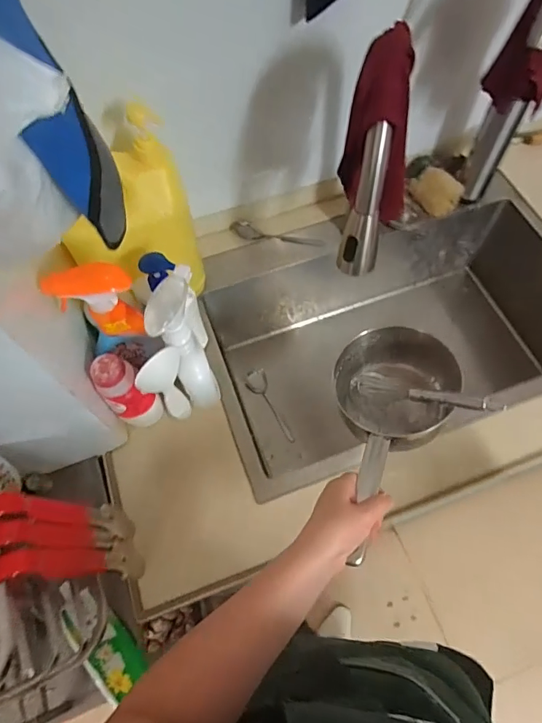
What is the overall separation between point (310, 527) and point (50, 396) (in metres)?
0.373

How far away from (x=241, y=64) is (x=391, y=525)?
51.04 inches

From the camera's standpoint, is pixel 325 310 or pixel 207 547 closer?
pixel 207 547

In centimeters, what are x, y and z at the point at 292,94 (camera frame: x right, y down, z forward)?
(3.3, -40.0, 67.9)

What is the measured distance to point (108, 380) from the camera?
1.875ft

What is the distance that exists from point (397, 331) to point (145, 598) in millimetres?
488

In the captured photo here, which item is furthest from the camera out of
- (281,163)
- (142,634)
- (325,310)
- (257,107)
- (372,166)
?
(325,310)

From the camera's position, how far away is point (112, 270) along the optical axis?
0.540 meters

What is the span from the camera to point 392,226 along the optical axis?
870 millimetres

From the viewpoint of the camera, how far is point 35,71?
0.740 feet

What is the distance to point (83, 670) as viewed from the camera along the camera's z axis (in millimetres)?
559

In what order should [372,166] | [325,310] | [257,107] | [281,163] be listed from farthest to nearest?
[325,310] > [281,163] > [257,107] > [372,166]

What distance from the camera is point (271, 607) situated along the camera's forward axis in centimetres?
39.2

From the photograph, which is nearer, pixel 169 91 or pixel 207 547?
pixel 207 547

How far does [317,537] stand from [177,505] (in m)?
0.274

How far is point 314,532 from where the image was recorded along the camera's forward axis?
1.414 feet

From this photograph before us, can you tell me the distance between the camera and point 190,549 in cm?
61.5

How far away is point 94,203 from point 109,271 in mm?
236

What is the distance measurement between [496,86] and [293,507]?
0.645 meters

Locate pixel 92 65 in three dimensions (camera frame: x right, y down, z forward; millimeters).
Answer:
(-272, -451, 688)

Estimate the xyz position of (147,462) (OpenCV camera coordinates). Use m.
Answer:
(-0.180, 0.148, 0.661)

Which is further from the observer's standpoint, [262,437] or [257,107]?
[262,437]

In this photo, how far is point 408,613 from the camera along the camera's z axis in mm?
1322
